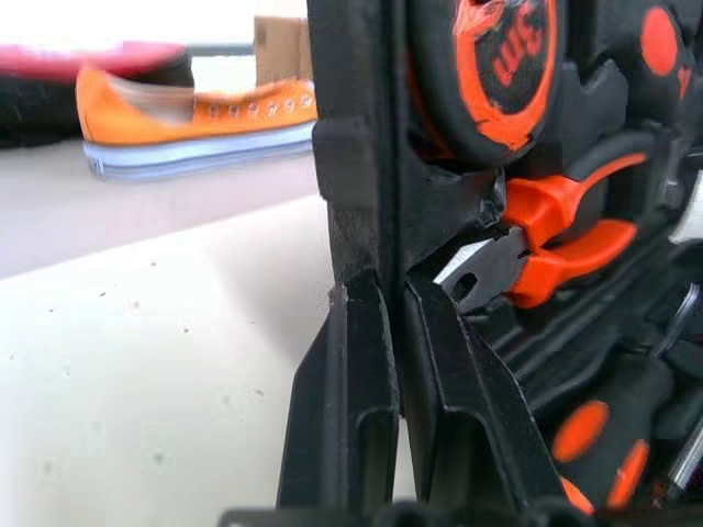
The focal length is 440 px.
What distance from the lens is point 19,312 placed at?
185mm

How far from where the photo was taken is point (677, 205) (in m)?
0.178

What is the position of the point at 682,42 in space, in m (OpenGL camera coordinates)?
(0.108, 0.074, -0.141)

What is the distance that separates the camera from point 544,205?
12.4 centimetres

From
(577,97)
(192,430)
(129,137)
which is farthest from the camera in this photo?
(129,137)

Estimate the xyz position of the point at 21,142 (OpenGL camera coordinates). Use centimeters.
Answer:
(-26.5, 10.1, -34.7)

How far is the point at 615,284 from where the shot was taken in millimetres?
164

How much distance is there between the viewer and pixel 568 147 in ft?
0.414

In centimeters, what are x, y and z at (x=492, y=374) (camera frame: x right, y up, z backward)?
(2.2, -1.7, -6.7)

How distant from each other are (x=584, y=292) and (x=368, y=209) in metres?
0.106

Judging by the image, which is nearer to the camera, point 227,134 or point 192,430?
point 192,430

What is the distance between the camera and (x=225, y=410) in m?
0.151

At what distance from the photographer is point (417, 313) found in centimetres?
7.7

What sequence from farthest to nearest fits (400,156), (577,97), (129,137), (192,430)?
(129,137) → (192,430) → (577,97) → (400,156)

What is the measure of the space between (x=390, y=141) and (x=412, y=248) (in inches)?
1.01

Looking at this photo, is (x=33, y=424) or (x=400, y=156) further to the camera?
(x=33, y=424)

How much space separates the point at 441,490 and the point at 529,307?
0.090 meters

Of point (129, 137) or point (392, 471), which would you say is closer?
point (392, 471)

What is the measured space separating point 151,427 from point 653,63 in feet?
0.647

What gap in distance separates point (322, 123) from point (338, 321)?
0.137 ft

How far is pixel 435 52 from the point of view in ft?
0.258

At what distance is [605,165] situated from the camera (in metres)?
0.136

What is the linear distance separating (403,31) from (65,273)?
8.18 inches
